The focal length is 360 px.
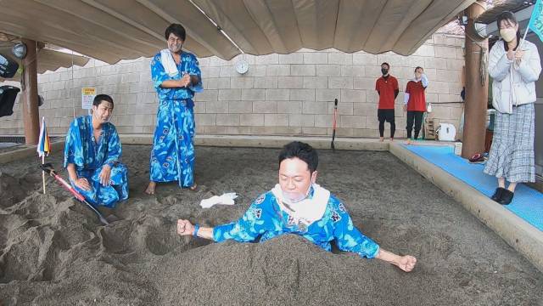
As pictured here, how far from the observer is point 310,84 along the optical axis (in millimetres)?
8555

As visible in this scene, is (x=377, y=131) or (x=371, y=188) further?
(x=377, y=131)

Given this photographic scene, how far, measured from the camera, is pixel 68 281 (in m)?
1.53

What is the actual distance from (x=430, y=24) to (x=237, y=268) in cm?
397

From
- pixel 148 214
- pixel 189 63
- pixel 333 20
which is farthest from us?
pixel 333 20

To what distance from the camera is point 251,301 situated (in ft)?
4.46

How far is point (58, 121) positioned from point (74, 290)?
10.8 m

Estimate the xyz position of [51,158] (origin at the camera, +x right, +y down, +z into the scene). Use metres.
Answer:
(-3.28, 0.08, 5.34)

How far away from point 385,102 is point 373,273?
517 centimetres

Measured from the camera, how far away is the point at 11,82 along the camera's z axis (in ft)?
38.4

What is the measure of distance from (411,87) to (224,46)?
3.27 metres

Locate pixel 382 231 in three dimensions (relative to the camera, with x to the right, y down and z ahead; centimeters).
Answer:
(73, 52, 237)

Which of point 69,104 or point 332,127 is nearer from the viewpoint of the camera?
point 332,127

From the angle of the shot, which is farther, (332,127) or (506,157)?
(332,127)

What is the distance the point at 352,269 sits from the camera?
1588mm

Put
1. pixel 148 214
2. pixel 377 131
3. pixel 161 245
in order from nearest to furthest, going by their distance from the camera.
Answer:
pixel 161 245
pixel 148 214
pixel 377 131

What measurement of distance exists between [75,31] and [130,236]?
361cm

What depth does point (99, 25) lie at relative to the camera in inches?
171

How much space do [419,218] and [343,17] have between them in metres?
2.63

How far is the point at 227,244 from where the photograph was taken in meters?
1.79

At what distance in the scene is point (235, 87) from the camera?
887 centimetres

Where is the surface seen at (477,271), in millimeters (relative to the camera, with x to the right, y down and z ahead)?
(1076, 619, 1871)

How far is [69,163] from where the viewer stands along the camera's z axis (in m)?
2.70
